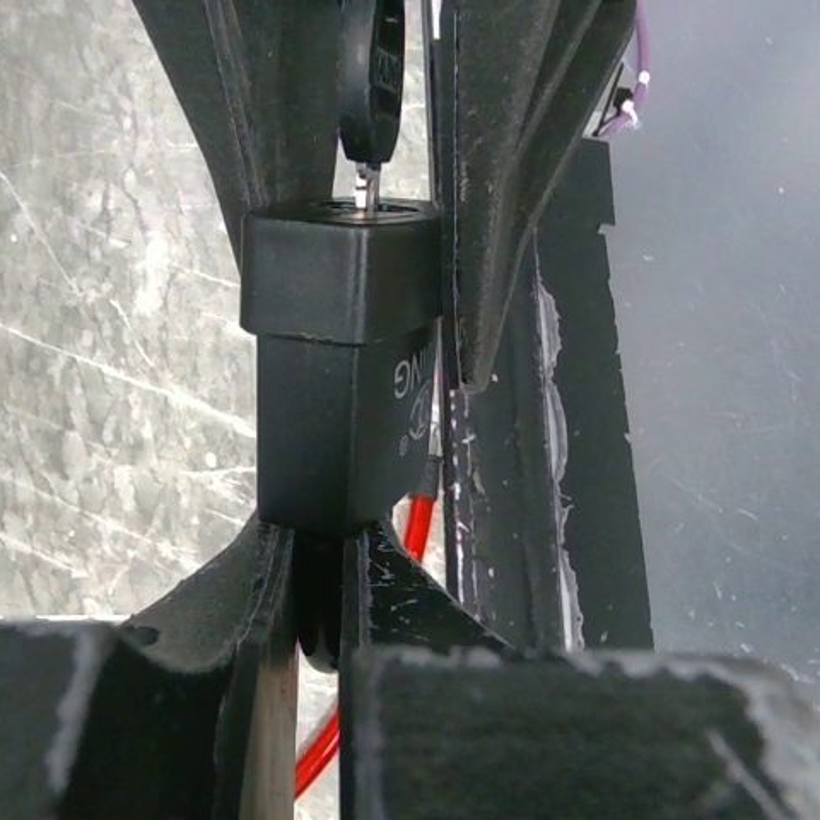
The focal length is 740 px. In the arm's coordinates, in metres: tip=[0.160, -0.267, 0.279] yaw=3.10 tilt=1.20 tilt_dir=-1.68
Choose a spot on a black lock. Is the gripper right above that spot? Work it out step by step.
Black lock: pixel (340, 263)
Spot straight below the gripper: (331, 501)
Offset right in the picture ≈ -0.006 m
Offset up in the picture ≈ 0.024 m
Picture right, in the arm's axes = (cos(yaw), sin(yaw)) = (cos(3.10), sin(3.10)) = (-0.999, 0.042)
Picture up, in the arm's axes = (-sin(yaw), cos(yaw)) = (-0.042, -0.999)
Move = offset right · picture right + offset up · picture up = -0.006 · (-0.999, 0.042) + 0.024 · (-0.042, -0.999) = (0.005, -0.024) m
Target = tip + move = (0.160, -0.267) + (0.005, -0.024) = (0.165, -0.291) m
Distance to move = √(0.005² + (-0.024)²) = 0.025 m
Lined up (within 0.02 m)? 0.025 ≥ 0.02, so no
